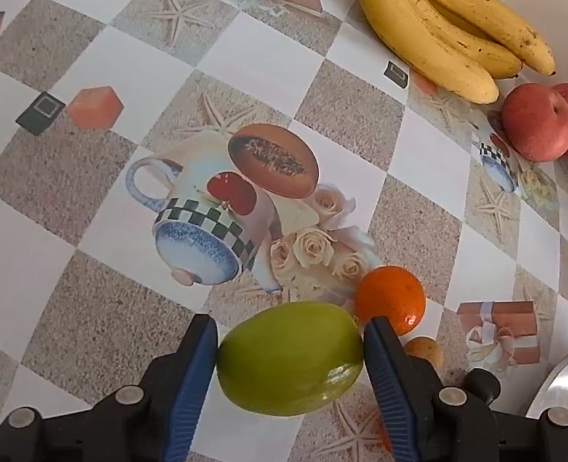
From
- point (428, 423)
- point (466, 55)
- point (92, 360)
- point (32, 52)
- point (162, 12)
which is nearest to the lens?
point (428, 423)

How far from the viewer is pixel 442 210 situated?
0.233 meters

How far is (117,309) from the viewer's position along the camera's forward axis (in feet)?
0.508

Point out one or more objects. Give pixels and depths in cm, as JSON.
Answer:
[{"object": "checked tablecloth", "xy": [45, 172], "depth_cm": 15.9}, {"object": "bananas", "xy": [440, 21], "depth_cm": 26.4}]

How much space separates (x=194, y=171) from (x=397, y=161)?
126 mm

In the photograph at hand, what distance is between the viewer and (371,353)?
10.8 cm

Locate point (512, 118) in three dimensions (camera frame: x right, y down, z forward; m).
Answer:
(0.199, -0.097, 0.276)

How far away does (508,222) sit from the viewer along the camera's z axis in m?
0.257

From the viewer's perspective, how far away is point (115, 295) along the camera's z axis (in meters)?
0.156

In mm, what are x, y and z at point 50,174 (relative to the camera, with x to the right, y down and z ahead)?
(-115, -27, 159)

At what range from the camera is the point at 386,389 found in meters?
0.090

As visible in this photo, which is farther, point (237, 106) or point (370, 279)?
point (237, 106)

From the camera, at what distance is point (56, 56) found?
174 millimetres

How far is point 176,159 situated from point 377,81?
0.153m

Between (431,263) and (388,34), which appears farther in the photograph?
(388,34)

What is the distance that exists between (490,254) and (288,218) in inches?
5.97

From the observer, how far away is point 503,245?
0.248 metres
